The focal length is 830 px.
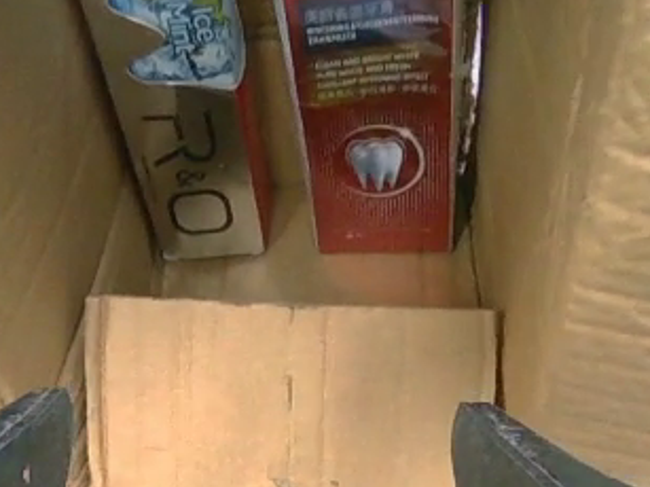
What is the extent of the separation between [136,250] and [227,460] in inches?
4.10

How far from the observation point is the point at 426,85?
28.1 centimetres

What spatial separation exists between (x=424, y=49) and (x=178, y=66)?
3.39 inches

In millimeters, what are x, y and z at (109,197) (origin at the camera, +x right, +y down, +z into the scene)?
(-81, -17, 310)

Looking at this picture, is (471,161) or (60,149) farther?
(471,161)

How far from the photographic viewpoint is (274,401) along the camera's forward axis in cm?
26.1

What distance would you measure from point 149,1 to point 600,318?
0.598 ft

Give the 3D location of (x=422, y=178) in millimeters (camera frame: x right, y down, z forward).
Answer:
(35, -23, 307)

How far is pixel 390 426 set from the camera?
0.257 metres

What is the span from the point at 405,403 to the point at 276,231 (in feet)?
0.394

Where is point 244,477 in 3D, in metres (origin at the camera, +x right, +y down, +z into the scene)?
(-0.026, 0.075, 0.261)

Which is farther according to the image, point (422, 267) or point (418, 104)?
point (422, 267)

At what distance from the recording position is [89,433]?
0.262 meters

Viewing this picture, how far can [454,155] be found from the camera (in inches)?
11.82

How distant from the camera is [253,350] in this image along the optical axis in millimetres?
261

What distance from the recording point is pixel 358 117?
0.293 metres

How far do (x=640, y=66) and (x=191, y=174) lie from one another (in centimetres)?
20.5

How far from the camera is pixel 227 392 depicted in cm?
26.1

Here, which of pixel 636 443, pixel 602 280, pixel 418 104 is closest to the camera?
pixel 602 280

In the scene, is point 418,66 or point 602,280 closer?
point 602,280

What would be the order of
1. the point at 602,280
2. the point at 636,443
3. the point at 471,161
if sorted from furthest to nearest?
the point at 471,161, the point at 636,443, the point at 602,280

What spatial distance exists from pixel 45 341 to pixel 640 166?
175mm

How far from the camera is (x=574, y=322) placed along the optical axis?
18.9 centimetres
